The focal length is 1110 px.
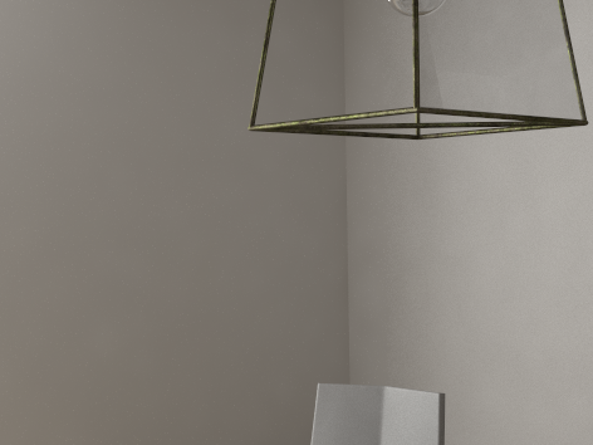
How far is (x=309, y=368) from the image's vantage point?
17.9ft

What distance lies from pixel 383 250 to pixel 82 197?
150cm

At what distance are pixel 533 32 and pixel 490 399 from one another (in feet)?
12.2

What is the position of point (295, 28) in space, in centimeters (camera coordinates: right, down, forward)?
(0, -93, 542)

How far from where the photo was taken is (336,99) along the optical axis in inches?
219

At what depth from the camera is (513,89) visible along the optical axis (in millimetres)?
1311

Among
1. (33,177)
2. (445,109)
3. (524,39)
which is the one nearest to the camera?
(445,109)

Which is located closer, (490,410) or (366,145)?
(490,410)

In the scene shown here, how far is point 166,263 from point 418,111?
12.5 feet

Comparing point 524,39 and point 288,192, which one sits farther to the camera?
point 288,192

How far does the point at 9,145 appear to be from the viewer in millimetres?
4513

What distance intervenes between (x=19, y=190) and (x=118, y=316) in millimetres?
678

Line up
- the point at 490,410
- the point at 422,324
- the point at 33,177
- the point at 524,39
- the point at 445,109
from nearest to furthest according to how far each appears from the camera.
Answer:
1. the point at 445,109
2. the point at 524,39
3. the point at 33,177
4. the point at 490,410
5. the point at 422,324

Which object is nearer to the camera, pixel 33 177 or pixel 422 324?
pixel 33 177

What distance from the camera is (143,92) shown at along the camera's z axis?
193 inches

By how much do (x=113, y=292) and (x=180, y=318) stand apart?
1.16 ft

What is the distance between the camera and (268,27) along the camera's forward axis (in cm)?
144

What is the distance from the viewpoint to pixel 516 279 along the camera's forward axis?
4.74 m

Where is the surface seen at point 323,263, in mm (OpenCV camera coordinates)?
(135, 202, 5511)

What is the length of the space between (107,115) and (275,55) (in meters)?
0.95

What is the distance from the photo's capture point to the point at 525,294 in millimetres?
4705

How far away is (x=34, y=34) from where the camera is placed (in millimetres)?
4588

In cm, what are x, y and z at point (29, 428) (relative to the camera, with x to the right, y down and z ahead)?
(-107, 83, 455)
